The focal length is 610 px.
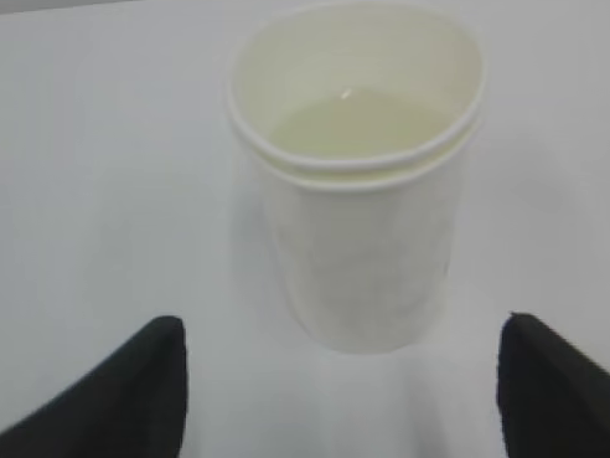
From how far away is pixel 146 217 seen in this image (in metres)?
0.252

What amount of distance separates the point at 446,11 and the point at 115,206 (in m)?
0.219

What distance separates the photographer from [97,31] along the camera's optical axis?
0.384 meters

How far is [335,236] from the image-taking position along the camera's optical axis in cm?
15.0

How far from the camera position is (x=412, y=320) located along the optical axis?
0.616 ft

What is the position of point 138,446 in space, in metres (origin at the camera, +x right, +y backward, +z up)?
(-0.026, -0.098, -0.033)

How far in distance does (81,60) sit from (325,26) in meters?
0.227

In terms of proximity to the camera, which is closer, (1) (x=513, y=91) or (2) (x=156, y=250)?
(2) (x=156, y=250)

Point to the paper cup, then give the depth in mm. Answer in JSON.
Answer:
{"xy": [356, 196], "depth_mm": 136}

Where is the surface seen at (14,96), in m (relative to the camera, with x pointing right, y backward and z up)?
(-0.157, -0.337, 0.072)

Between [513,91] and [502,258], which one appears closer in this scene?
[502,258]

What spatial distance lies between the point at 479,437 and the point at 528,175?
117mm

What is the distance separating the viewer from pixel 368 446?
0.564 ft

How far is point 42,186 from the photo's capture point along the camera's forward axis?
0.275 m

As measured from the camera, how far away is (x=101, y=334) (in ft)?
0.692

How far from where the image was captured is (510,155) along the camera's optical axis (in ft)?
0.835

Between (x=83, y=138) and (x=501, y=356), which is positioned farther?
(x=83, y=138)
